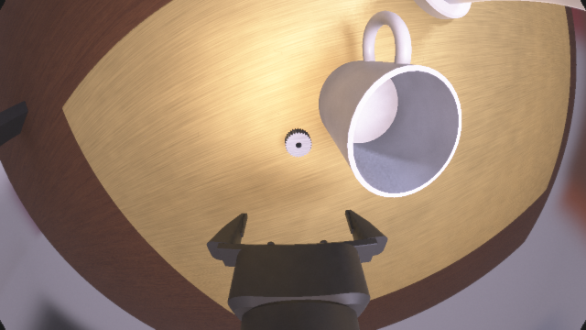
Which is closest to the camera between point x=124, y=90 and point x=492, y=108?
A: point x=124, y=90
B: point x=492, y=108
A
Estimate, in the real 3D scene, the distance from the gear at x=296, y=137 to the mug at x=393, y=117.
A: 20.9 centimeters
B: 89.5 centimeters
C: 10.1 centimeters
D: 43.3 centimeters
C
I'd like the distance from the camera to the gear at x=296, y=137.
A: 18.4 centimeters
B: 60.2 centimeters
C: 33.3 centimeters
A
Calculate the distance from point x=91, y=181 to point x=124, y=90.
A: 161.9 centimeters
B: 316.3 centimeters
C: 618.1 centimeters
A
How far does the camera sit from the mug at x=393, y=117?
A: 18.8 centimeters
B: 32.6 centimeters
A
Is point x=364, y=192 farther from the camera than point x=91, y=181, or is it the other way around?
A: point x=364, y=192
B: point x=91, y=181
B
